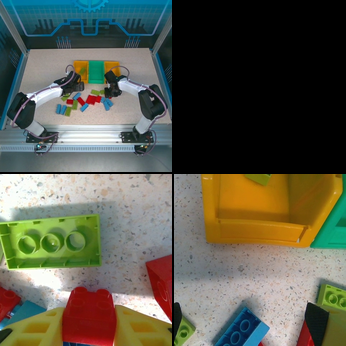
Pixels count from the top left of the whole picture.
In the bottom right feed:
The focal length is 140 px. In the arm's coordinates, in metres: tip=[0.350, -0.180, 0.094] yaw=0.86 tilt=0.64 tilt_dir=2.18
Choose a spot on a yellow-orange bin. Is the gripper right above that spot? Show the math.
Yellow-orange bin: pixel (259, 232)
Spot straight below the gripper: (231, 296)
Gap right in the picture: about 0.024 m
Gap up in the picture: about 0.070 m
Picture right, in the arm's axes = (cos(yaw), sin(yaw)) = (cos(0.86), sin(0.86)) = (0.652, 0.758)
Picture up, in the arm's axes = (-sin(yaw), cos(yaw)) = (-0.758, 0.652)
Move = gap right * picture right + gap up * picture up = 0.024 * (0.652, 0.758) + 0.070 * (-0.758, 0.652) = (-0.037, 0.064) m
New position = tip + move = (0.350, -0.180) + (-0.037, 0.064) = (0.313, -0.116) m
Distance to move = sqrt((-0.037)^2 + 0.064^2) = 0.074 m
Lined up (within 0.02 m)? 0.074 >= 0.02, so no
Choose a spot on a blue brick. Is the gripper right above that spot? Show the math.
Blue brick: pixel (241, 331)
Spot straight below the gripper: (231, 296)
Gap right in the picture: about 0.009 m
Gap up in the picture: about -0.036 m
Picture right, in the arm's axes = (cos(yaw), sin(yaw)) = (cos(0.86), sin(0.86)) = (0.652, 0.758)
Picture up, in the arm's axes = (-sin(yaw), cos(yaw)) = (-0.758, 0.652)
Move = gap right * picture right + gap up * picture up = 0.009 * (0.652, 0.758) + (-0.036) * (-0.758, 0.652) = (0.033, -0.017) m
New position = tip + move = (0.350, -0.180) + (0.033, -0.017) = (0.383, -0.197) m
Distance to move = sqrt(0.033^2 + (-0.017)^2) = 0.037 m
Lined up (within 0.02 m)? 0.037 >= 0.02, so no
